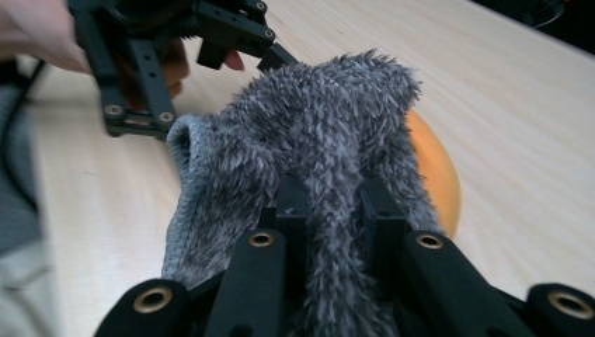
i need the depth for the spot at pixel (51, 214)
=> 20.7 centimeters
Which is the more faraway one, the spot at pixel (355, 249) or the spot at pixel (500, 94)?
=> the spot at pixel (500, 94)
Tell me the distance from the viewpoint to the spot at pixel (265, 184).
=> 9.3 centimeters
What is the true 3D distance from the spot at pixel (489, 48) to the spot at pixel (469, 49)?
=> 3.0 centimeters
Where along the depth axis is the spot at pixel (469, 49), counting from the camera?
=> 38.3 centimeters
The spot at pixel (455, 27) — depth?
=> 42.1 centimeters
